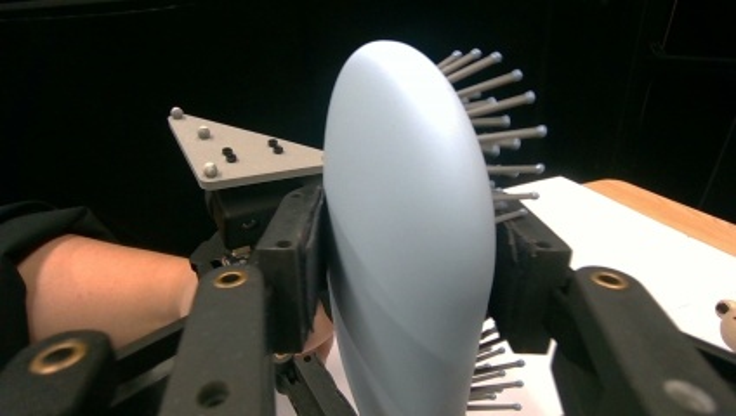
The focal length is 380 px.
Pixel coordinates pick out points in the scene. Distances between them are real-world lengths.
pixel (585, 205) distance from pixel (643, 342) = 48.9 cm
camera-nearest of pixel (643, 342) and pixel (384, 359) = Pixel (643, 342)
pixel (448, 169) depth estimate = 6.9 cm
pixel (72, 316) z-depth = 23.2 cm
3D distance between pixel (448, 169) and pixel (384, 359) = 4.5 cm
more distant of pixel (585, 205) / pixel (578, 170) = Pixel (578, 170)
